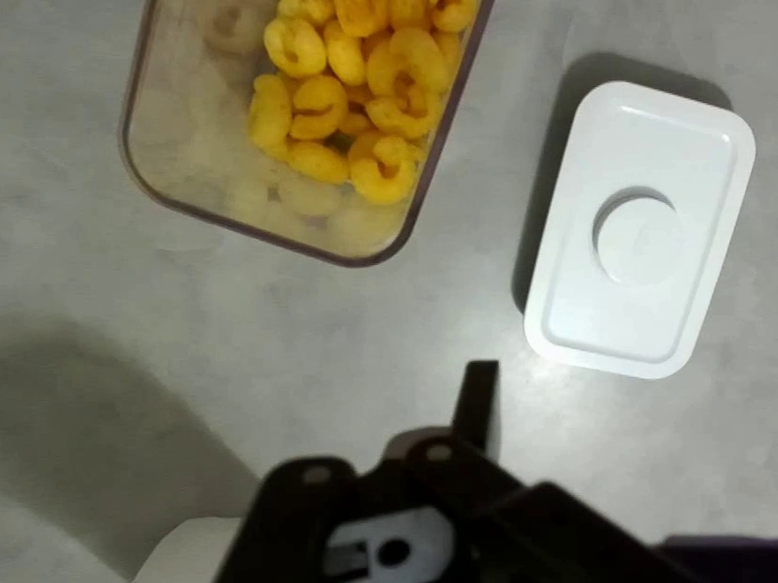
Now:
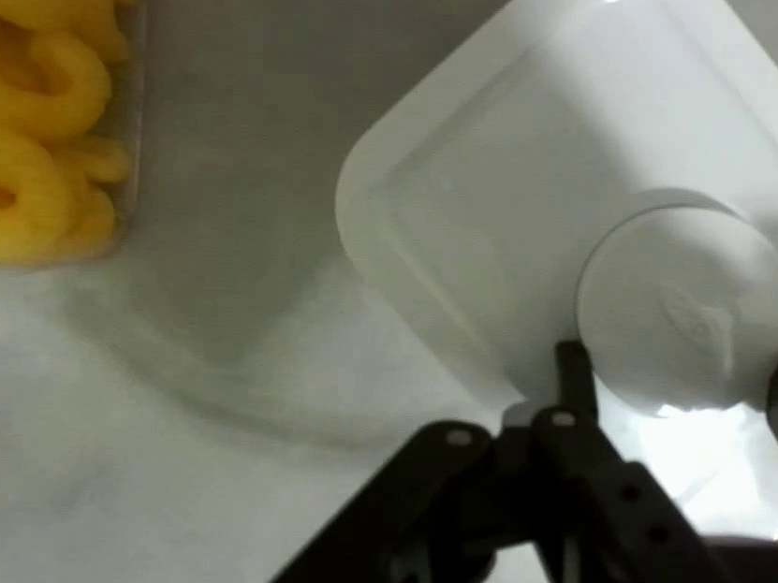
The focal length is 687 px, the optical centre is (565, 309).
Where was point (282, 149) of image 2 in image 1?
[512, 160]
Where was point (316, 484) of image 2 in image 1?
[474, 355]
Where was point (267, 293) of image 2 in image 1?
[479, 239]
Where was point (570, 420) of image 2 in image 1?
on the gripper
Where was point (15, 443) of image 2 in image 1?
[314, 289]
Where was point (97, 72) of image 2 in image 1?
[444, 108]
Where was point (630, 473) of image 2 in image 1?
on the gripper
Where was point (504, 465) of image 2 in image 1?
on the gripper
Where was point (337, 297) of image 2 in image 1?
[518, 251]
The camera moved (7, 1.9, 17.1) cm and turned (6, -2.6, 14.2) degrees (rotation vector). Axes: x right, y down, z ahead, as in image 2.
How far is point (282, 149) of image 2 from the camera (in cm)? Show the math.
Same point in image 1: (512, 160)
Lens distortion: small
With the camera's turn undone = (512, 160) rotated by (-6, 2.6, -14.2) degrees = (518, 247)
Parallax in x = 518 - 282 = 236 px
Pixels from centre = 518 - 565 = -47 px
Depth = (focal length * move right - pixels from centre * move ahead) / parallax = (687 * 7 - (-47) * 17.1) / 236 = (4809 - (-803.7)) / 236 = 5612.7 / 236 = 23.8 cm
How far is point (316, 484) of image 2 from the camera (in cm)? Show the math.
Same point in image 1: (474, 355)
Lens distortion: small
With the camera's turn undone = (474, 355) rotated by (-6, 2.6, -14.2) degrees = (527, 444)
Parallax in x = 527 - 316 = 211 px
Pixels from centre = 527 - 565 = -38 px
Depth = (focal length * move right - pixels from centre * move ahead) / parallax = (687 * 7 - (-38) * 17.1) / 211 = (4809 - (-649.8)) / 211 = 5458.8 / 211 = 25.9 cm
